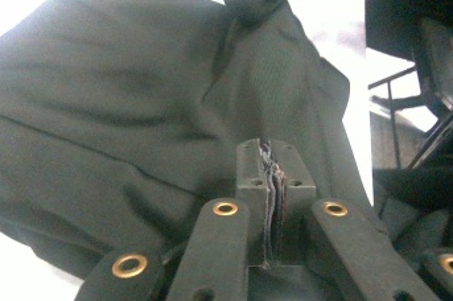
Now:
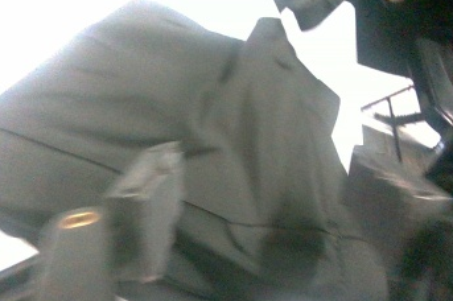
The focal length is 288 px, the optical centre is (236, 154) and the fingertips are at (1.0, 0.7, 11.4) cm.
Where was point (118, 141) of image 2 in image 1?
[109, 123]
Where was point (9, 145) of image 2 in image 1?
out of view
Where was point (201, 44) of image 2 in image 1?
[199, 13]
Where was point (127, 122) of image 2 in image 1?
[119, 100]
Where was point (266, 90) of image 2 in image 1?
[269, 64]
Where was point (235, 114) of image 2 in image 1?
[236, 93]
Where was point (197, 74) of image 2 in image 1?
[194, 47]
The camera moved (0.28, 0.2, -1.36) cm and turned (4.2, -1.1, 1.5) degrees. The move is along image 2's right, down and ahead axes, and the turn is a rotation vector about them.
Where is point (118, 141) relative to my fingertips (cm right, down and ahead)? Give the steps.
Match in image 1: (109, 123)
Lens distortion: small
Corrected for the turn = (109, 123) rotated by (-4.2, 1.1, -1.5) degrees = (116, 148)
Shift in y = 148 - 141 = 7 px, too small to triangulate
Depth by eye ≈ 15.5 cm
Right of the camera = (x - centre x) · depth / focal length = (118 - 236) · 15.5 / 288 = -6.4 cm
Down from the camera = (y - centre y) · depth / focal length = (141 - 154) · 15.5 / 288 = -0.7 cm
From the fingertips = (right, down, depth) - fingertips = (-6.4, -0.7, 15.5) - (1.0, 0.7, 11.4) = (-7.4, -1.4, 4.1) cm
If I closed now, would that point be between the fingertips? no
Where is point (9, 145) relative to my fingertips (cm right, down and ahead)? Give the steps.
Match in image 1: out of view, so can't triangulate
Depth by eye ≈ 13.4 cm
Right of the camera = (x - centre x) · depth / focal length = (9 - 236) · 13.4 / 288 = -10.6 cm
Down from the camera = (y - centre y) · depth / focal length = (145 - 154) · 13.4 / 288 = -0.4 cm
From the fingertips = (right, down, depth) - fingertips = (-10.6, -0.4, 13.4) - (1.0, 0.7, 11.4) = (-11.6, -1.1, 2.0) cm
If I closed now, would that point be between the fingertips? no
